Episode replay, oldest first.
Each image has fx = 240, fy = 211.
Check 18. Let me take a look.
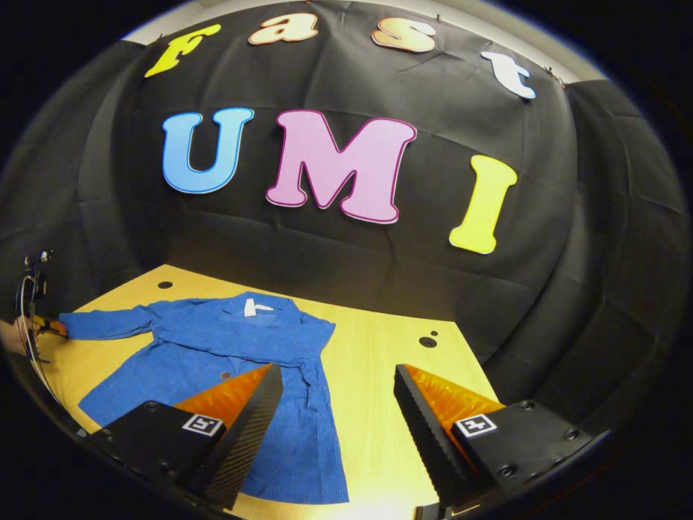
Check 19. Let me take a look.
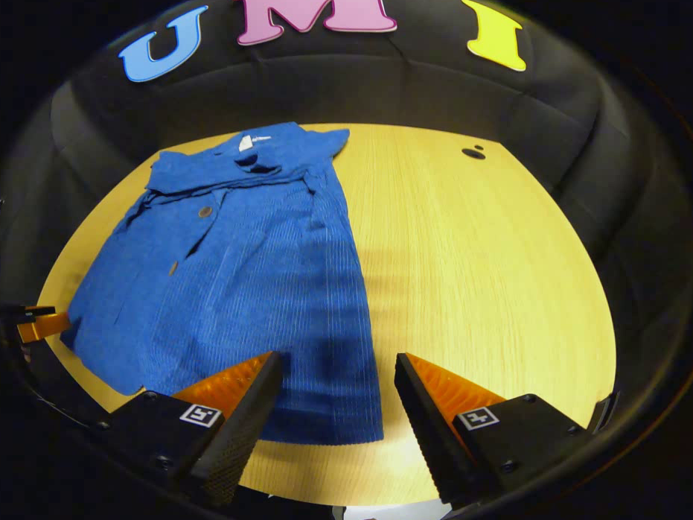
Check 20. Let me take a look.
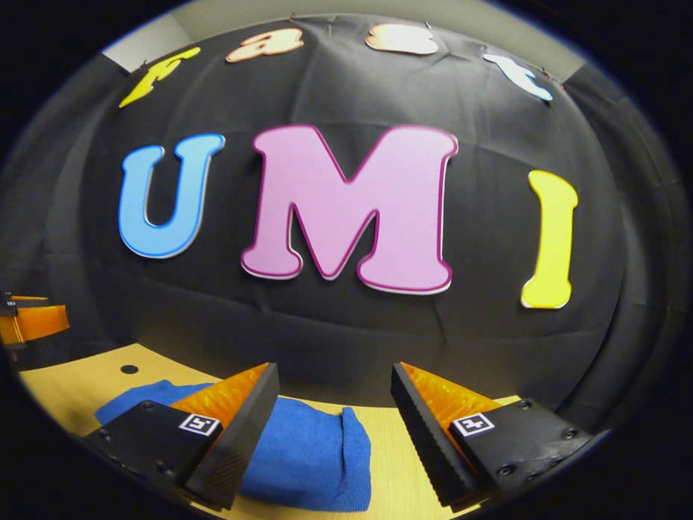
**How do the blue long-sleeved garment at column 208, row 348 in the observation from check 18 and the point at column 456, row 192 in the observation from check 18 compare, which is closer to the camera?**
Of the blue long-sleeved garment at column 208, row 348 in the observation from check 18 and the point at column 456, row 192 in the observation from check 18, the lower depth value goes to the blue long-sleeved garment at column 208, row 348 in the observation from check 18.

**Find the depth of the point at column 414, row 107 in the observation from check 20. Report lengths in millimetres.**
The distance between the lens and the point at column 414, row 107 in the observation from check 20 is 317 mm.

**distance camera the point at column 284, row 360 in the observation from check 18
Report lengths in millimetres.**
The estimated depth of the point at column 284, row 360 in the observation from check 18 from the camera is 420 mm.

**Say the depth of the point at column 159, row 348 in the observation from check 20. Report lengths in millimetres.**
The camera depth at the point at column 159, row 348 in the observation from check 20 is 390 mm.

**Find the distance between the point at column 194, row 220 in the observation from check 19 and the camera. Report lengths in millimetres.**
The z-distance from the camera to the point at column 194, row 220 in the observation from check 19 is 269 mm.

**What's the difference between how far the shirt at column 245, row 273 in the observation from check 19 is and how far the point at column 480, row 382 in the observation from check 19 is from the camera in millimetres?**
The distance from the camera to the shirt at column 245, row 273 in the observation from check 19 minus the distance to the point at column 480, row 382 in the observation from check 19 comes out to 61 mm.

